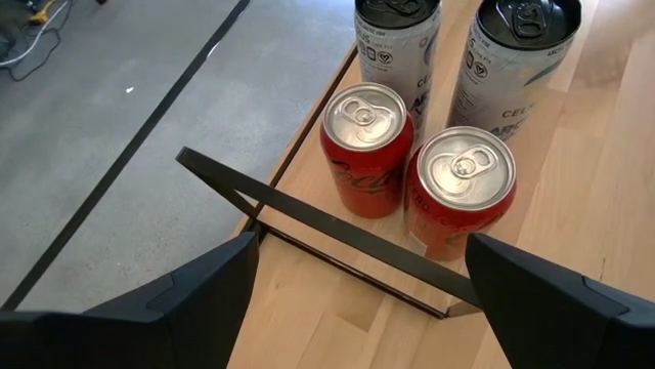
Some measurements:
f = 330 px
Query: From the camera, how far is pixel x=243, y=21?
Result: 177.4 centimeters.
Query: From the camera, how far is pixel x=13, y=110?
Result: 175.3 centimeters.
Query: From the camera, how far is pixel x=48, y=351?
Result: 3.7 centimeters.
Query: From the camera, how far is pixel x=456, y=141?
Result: 20.0 centimeters.
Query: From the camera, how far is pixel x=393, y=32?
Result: 20.5 centimeters.
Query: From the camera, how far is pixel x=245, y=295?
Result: 9.3 centimeters.
